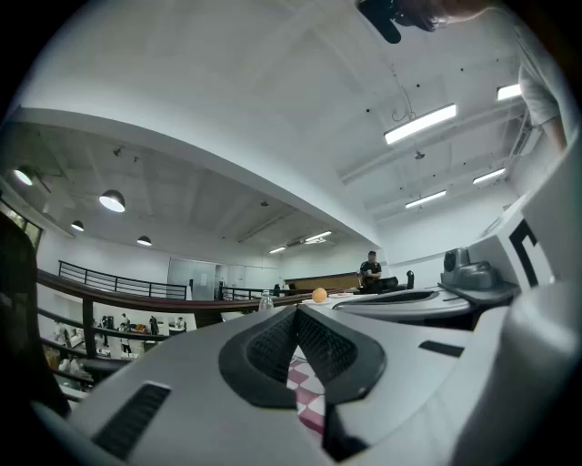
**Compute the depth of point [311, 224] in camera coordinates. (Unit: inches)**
203.5in

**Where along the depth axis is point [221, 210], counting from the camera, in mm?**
3756mm

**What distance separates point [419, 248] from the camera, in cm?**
366.6cm

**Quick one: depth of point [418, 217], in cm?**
380.6cm

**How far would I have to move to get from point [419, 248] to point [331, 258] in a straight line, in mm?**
3428mm

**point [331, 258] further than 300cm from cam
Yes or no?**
Yes

